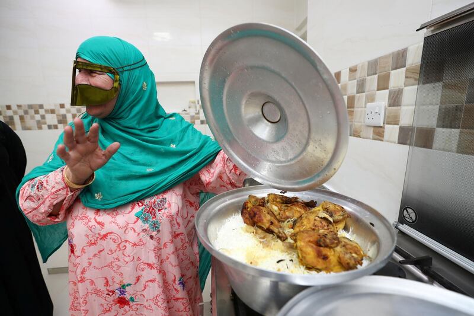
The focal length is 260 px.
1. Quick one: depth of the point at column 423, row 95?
roughly 639 mm
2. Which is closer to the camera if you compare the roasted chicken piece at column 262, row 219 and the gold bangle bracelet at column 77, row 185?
the roasted chicken piece
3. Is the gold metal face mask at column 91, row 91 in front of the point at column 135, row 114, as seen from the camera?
yes
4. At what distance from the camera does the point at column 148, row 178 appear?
roughly 857 mm
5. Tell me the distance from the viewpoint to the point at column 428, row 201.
roughly 637 mm
